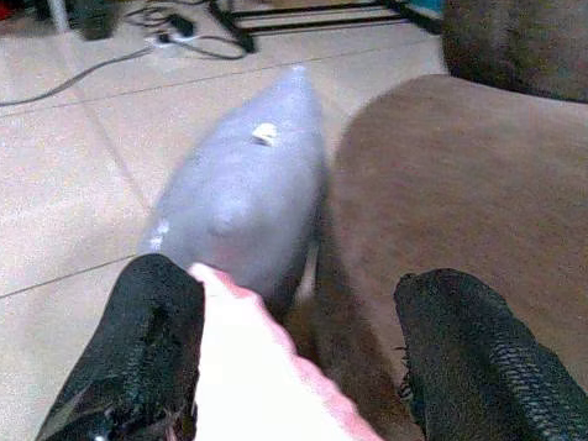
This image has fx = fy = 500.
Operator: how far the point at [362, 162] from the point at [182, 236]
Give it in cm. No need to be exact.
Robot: 15 cm
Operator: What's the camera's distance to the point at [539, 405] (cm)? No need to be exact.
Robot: 6 cm
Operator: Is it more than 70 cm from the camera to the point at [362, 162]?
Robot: nope
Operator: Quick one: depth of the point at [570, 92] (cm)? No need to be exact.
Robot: 50 cm
